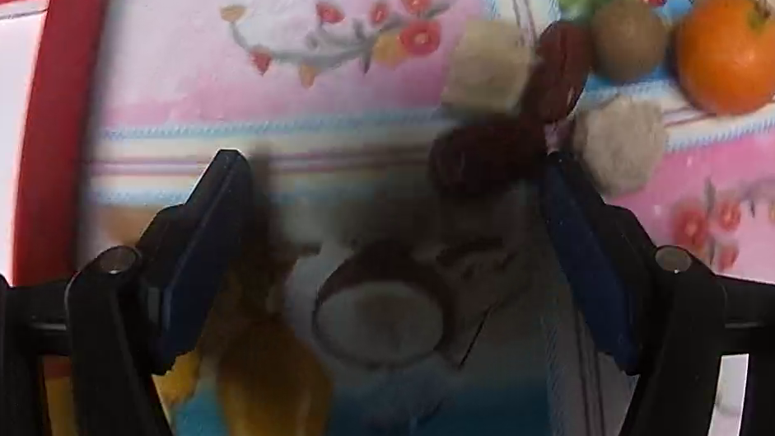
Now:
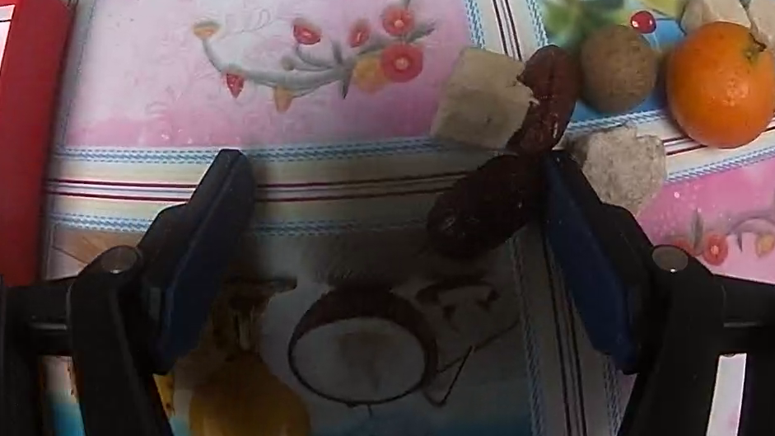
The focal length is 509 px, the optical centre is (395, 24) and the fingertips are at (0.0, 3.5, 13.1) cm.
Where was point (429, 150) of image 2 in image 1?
[448, 120]
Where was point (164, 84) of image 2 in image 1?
[193, 65]
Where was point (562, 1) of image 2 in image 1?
out of view
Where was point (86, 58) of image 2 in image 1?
[118, 44]
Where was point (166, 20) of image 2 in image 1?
[195, 6]
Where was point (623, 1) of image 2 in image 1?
out of view
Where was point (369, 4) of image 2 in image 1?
out of view
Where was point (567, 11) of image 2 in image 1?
out of view
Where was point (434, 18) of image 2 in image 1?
out of view
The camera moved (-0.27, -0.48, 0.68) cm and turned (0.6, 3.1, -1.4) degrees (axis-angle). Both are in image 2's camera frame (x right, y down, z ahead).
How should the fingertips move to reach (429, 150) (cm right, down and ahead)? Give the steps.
Same point in image 1: (448, 120)
Lens distortion: small
Without the rotation = (448, 120) rotated by (-0.6, -3.1, 1.4) degrees = (418, 126)
Parallax in y = 126 - 150 = -24 px
Pixels from centre = 126 - 24 = 102 px
Depth = (focal length × move down - pixels from centre × move ahead) / parallax = (509 × (-0.48) - 102 × 0.68) / (-24) = (-244.32 - 69.36) / (-24) = -313.68 / (-24) = 13.1 cm
Right of the camera = (x - centre x) × depth / focal length = (429 - 395) × 13.1 / 509 = 0.9 cm
Down from the camera = (y - centre y) × depth / focal length = (150 - 24) × 13.1 / 509 = 3.2 cm
From the fingertips = (right, down, depth) - fingertips = (0.9, 3.2, 13.1) - (0.0, 3.5, 13.1) = (0.9, -0.3, 0.0) cm
Between the fingers? yes
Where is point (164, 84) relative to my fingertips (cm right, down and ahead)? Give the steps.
Same point in image 1: (193, 65)
Lens distortion: too large to triangulate
Depth ≈ 13.6 cm
Right of the camera ≈ -6.7 cm
Down from the camera ≈ 1.7 cm
From the fingertips = (right, down, depth) - fingertips = (-6.7, 1.7, 13.6) - (0.0, 3.5, 13.1) = (-6.7, -1.8, 0.5) cm
Between the fingers? no
